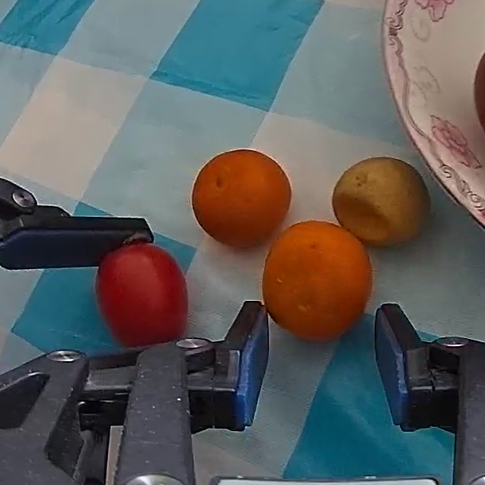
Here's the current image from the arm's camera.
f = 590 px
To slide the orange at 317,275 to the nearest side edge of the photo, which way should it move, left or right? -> Right.
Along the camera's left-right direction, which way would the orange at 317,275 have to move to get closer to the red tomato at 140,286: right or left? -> Left.
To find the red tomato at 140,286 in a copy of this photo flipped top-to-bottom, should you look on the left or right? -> Left.
